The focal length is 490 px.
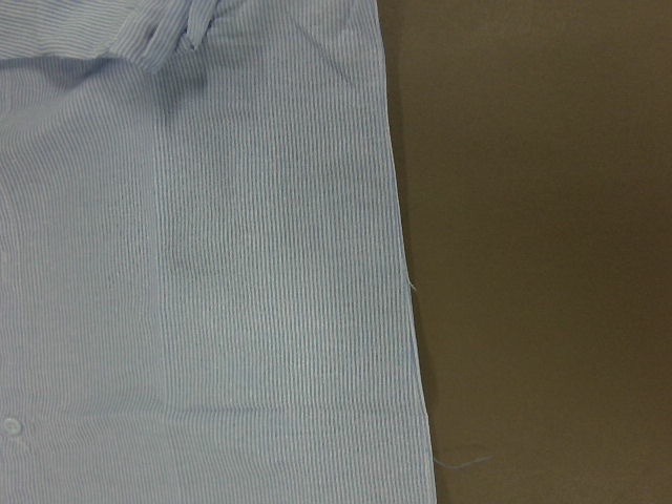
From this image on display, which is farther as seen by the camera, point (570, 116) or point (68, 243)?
point (68, 243)

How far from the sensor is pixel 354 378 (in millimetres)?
276

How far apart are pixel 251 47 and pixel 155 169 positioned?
0.309ft

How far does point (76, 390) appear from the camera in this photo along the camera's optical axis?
30.8 centimetres

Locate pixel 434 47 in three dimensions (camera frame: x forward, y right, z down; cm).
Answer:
(27.5, 5.5, -11.5)

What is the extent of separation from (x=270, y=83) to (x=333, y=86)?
0.125 feet

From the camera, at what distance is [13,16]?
1.055 ft

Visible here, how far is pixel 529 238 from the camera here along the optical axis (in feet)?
0.875

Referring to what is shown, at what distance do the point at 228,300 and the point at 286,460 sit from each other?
10.0 cm

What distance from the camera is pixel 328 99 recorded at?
0.929 feet

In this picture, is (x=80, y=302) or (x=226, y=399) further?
(x=80, y=302)

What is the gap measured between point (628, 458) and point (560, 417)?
0.040 meters

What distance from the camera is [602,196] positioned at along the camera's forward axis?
26.0cm

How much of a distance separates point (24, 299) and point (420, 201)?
0.262m

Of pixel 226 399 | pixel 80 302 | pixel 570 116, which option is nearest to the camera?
pixel 570 116

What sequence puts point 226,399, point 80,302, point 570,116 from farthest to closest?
point 80,302 > point 226,399 > point 570,116

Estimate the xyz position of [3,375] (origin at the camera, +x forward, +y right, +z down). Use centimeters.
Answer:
(31.7, -21.9, 8.2)

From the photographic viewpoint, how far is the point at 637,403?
0.258 metres

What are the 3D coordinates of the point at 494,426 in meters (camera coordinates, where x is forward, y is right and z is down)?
(0.269, 0.087, 0.098)

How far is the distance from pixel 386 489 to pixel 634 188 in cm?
21.3

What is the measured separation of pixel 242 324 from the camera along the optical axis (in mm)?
290

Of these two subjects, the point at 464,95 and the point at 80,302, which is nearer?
the point at 464,95

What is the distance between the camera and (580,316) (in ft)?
0.861
